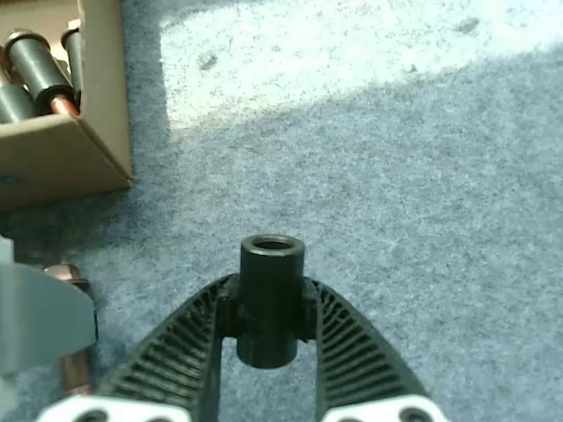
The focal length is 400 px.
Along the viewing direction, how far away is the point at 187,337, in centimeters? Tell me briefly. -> Close to 9.4 cm.
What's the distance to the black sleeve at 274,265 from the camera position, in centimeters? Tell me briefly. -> Roughly 10.7 cm.
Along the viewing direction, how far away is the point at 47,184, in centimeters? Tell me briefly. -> 16.6 cm.
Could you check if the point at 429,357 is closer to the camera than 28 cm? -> yes
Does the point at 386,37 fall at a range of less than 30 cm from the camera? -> yes
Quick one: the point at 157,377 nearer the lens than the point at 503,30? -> yes
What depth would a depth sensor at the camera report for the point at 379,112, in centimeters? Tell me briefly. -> About 19.6 cm.
